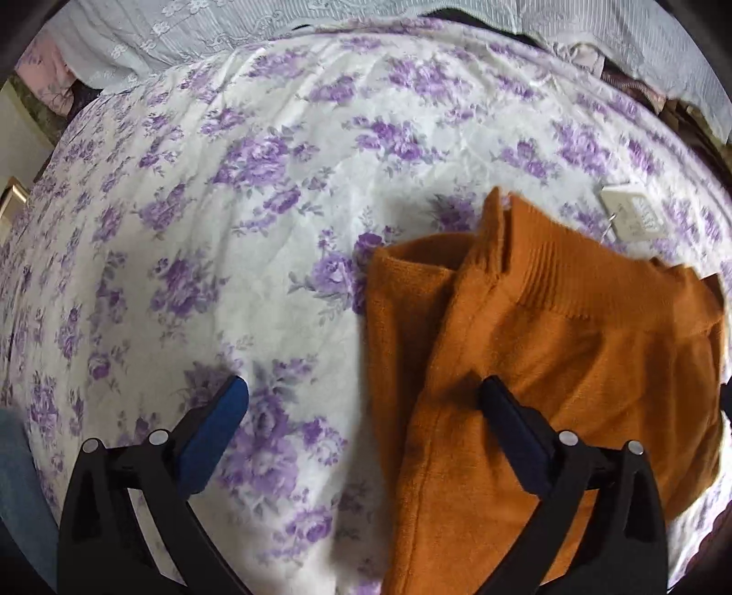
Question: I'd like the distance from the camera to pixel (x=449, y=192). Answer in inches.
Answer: 6.2in

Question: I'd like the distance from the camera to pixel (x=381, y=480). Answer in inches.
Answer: 4.1in

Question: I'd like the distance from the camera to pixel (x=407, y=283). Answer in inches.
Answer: 4.5in

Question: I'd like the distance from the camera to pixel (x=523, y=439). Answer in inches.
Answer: 2.8in

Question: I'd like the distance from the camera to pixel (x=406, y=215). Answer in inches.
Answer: 5.8in

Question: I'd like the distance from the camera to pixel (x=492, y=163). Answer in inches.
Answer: 6.5in

